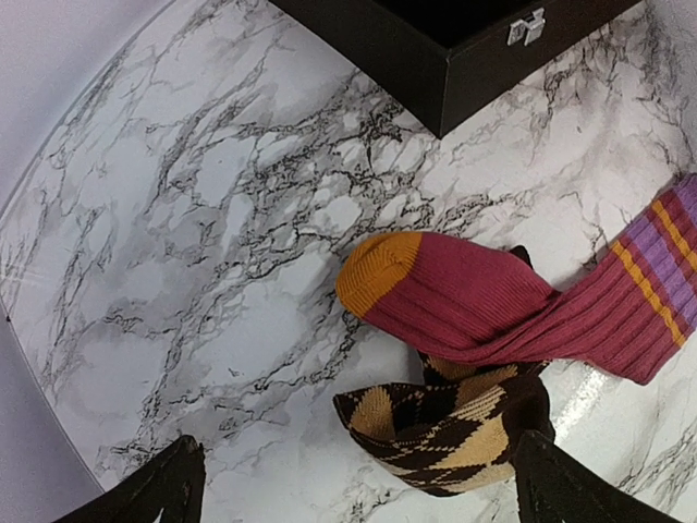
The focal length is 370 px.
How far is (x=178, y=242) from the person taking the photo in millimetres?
243

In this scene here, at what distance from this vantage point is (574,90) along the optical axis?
22.1 centimetres

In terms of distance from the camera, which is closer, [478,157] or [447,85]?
[447,85]

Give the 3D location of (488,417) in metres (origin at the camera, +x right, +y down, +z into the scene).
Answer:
(0.059, 0.066, 0.146)

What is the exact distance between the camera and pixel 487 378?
0.578 ft

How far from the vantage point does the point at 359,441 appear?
5.93 inches

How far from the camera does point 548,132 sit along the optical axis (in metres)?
0.218

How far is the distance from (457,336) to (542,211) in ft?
0.331

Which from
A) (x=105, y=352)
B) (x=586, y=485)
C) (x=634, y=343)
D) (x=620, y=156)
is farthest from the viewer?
(x=105, y=352)

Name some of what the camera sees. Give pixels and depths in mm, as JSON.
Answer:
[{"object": "magenta-red sock", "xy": [468, 300], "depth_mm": 177}, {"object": "argyle sock", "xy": [447, 430], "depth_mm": 142}]

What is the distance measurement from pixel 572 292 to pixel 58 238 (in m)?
0.412

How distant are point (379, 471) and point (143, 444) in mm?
172

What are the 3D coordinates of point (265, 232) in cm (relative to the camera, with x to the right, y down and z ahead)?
(-5.9, -2.4, 23.3)

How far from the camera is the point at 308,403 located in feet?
0.683

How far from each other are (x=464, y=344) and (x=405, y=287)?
1.68 inches

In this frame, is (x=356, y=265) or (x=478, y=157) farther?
(x=478, y=157)

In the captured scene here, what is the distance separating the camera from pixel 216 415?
0.215 m

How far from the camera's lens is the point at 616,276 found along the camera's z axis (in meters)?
0.185
